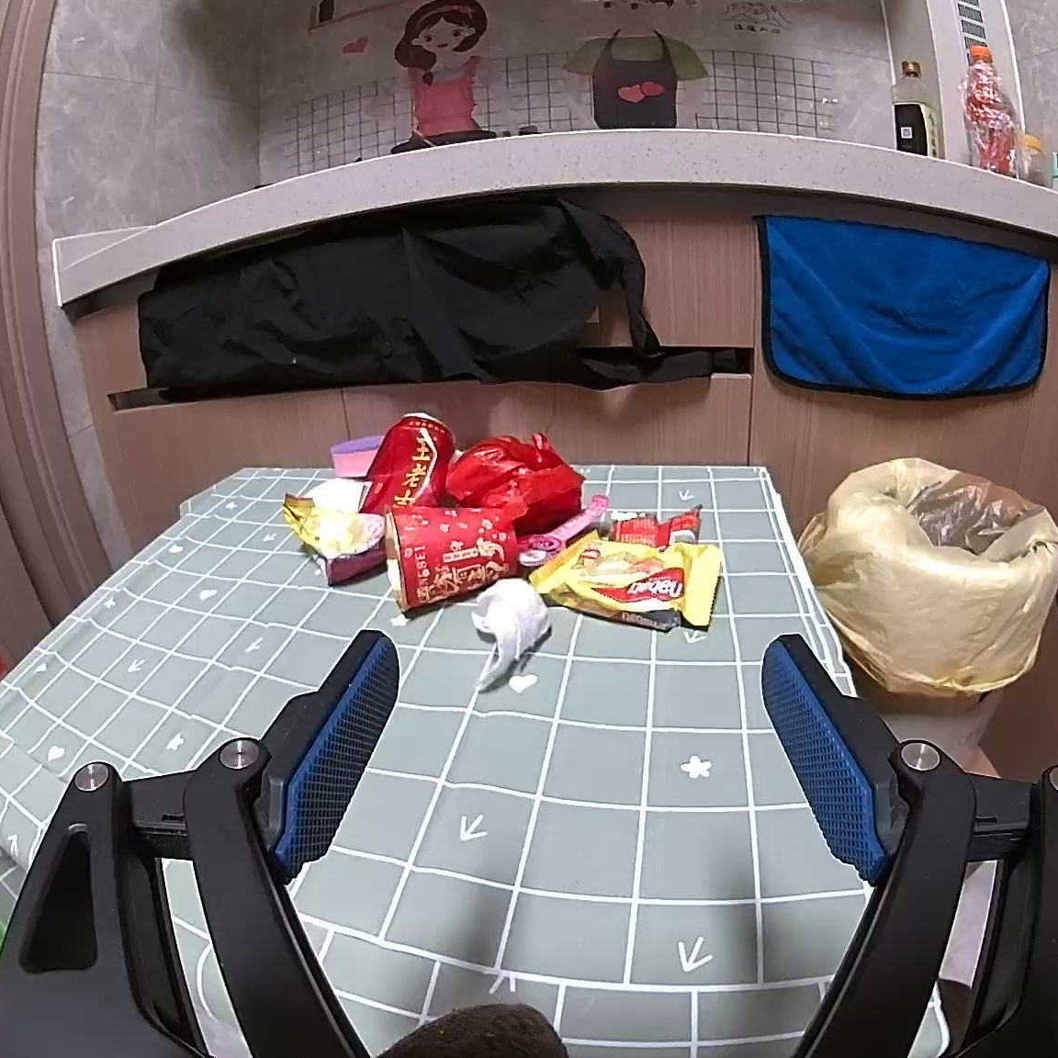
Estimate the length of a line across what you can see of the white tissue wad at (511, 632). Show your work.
Real size ≈ 5.1 cm
Edge pixels: (507, 578), (514, 666)
Apparent size = √((514 − 507)² + (666 − 578)²) = 88 px
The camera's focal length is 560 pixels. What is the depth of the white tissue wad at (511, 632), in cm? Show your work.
Distance from the camera = focal length × real size / apparent size = 560 × 5.1 / 88 = 32.5 cm
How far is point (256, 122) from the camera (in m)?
0.94
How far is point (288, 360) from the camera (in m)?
0.56
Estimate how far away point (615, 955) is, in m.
0.16
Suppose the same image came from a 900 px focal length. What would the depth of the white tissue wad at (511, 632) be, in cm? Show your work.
Distance from the camera = focal length × real size / apparent size = 900 × 5.1 / 88 = 52.2 cm
